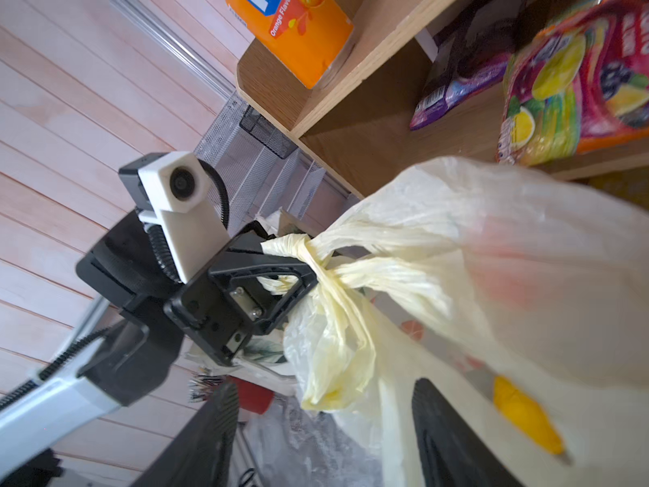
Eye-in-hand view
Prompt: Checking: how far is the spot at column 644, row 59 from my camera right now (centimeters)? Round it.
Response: 16 cm

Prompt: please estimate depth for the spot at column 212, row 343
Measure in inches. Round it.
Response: 8 in

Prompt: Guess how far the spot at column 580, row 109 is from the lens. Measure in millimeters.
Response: 179 mm

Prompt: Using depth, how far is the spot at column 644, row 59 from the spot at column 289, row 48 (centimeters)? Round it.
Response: 24 cm

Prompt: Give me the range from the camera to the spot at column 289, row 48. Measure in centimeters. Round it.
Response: 23 cm

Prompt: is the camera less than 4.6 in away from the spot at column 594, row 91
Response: no

